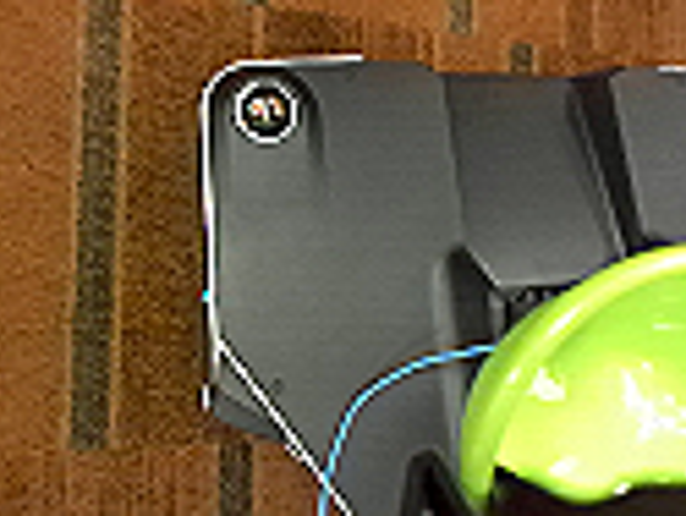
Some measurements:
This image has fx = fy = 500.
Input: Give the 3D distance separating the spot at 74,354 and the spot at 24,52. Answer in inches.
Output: 15.9
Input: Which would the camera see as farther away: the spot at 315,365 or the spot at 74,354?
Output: spot at 74,354
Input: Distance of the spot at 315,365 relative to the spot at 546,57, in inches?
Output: 27.7
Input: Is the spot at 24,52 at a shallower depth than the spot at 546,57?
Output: yep
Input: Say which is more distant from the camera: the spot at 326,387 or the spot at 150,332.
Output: spot at 150,332
